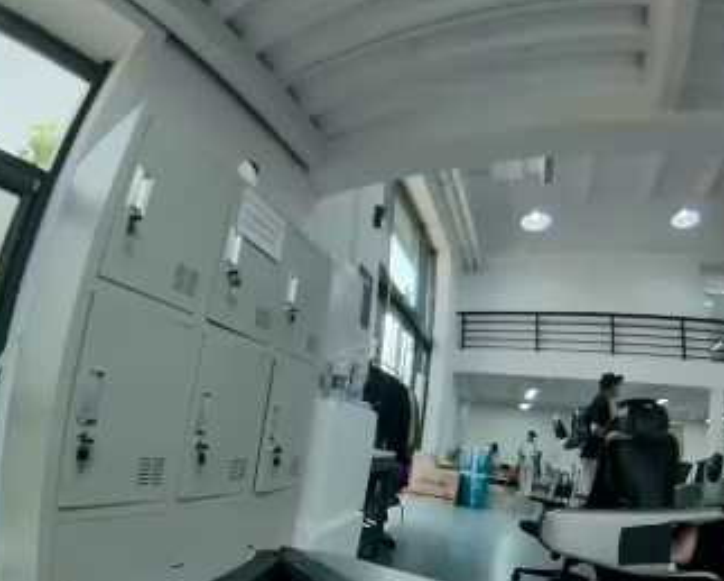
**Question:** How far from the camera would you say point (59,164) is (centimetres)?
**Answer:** 98.2 cm.

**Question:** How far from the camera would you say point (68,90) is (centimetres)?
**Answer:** 107.9 cm.

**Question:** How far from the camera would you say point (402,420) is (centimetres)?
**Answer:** 266.8 cm.

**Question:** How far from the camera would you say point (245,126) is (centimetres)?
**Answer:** 170.8 cm.

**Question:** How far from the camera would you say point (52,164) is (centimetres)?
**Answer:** 95.7 cm.

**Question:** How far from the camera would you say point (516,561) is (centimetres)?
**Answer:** 210.1 cm.

